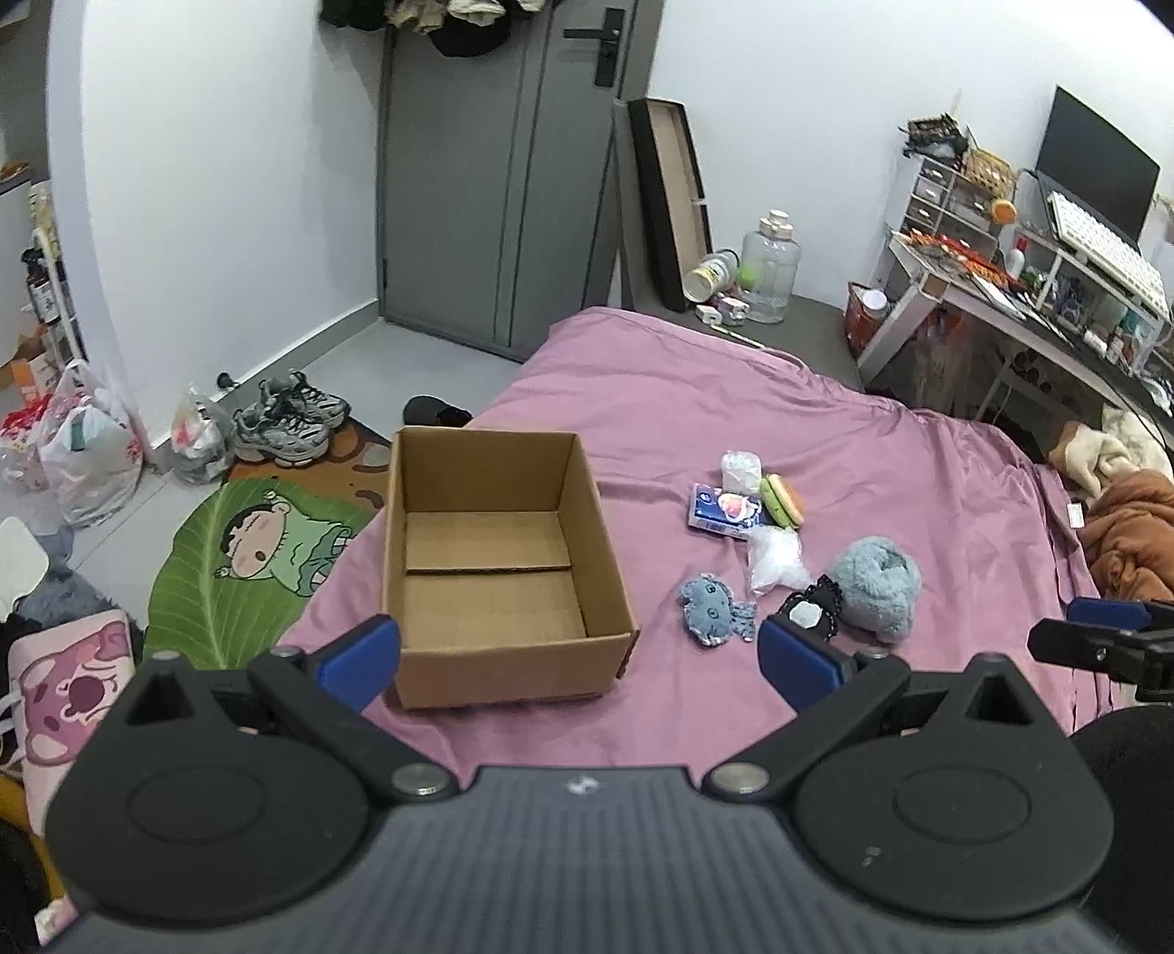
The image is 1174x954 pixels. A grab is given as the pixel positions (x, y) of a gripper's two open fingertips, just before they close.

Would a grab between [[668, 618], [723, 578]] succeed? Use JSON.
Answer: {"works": true}

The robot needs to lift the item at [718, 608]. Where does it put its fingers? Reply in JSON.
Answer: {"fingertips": [[669, 603], [740, 616]]}

